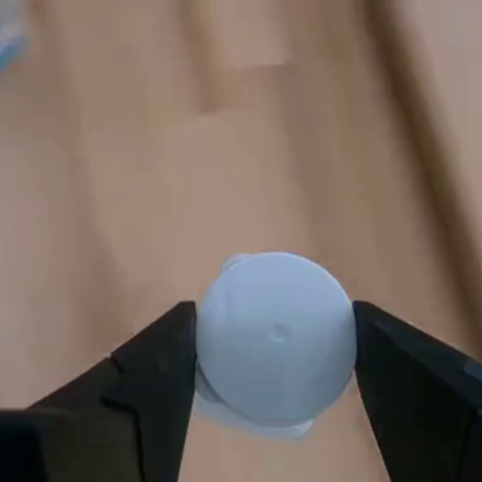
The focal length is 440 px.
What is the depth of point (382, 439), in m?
0.088
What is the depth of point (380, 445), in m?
0.089
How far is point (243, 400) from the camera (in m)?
0.092
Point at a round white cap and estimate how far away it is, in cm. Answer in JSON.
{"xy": [275, 316], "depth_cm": 9.7}
